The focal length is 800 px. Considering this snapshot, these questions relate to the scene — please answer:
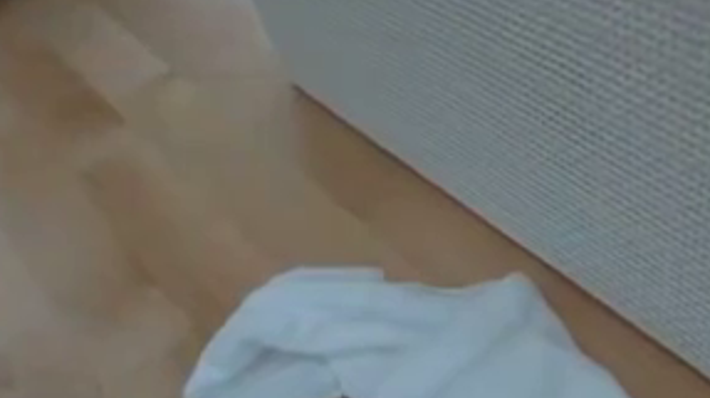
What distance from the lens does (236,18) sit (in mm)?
552

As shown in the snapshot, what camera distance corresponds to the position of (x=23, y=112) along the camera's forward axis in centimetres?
51.9

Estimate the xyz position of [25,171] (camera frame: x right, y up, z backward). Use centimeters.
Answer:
(-18.0, 1.3, -46.7)

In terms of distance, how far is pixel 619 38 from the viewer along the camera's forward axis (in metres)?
0.208

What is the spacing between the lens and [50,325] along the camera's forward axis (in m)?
0.368

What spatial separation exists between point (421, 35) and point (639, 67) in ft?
0.366

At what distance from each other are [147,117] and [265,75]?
0.072m

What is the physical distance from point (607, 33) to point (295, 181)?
220 millimetres

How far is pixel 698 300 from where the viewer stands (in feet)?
0.804

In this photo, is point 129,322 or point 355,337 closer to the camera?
point 355,337

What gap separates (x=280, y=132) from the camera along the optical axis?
441mm

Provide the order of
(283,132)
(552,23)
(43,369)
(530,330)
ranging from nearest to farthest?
1. (552,23)
2. (530,330)
3. (43,369)
4. (283,132)

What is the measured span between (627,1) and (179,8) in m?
0.434

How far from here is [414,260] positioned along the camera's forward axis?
34.7 cm

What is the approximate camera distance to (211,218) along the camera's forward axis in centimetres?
39.9

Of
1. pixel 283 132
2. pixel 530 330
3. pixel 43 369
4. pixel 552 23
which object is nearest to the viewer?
pixel 552 23

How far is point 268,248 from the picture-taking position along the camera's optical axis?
1.222ft

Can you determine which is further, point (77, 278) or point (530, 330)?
point (77, 278)

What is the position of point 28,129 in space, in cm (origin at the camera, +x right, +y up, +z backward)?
(-19.1, 3.9, -50.2)

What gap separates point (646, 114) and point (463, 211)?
154 mm

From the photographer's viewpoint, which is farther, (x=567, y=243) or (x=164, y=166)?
(x=164, y=166)

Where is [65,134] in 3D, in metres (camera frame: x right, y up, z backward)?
(-0.165, 0.035, -0.487)

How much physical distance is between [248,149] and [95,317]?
122mm
